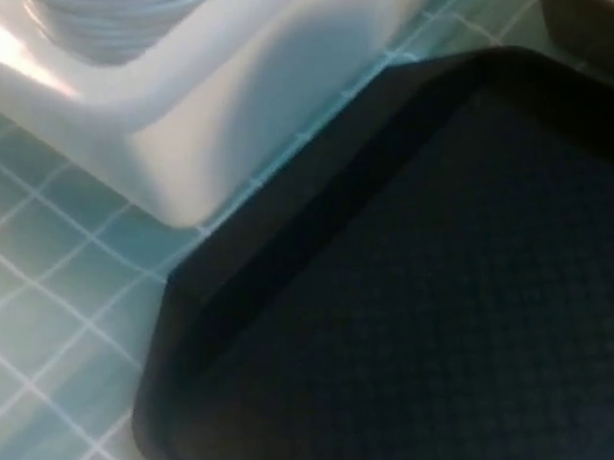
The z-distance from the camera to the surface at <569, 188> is 538 mm.
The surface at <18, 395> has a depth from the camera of 520 mm.
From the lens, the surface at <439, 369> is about 488 mm away.
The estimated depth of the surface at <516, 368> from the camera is 484 mm.
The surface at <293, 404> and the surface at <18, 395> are 136 mm apart.
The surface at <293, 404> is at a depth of 490 mm.
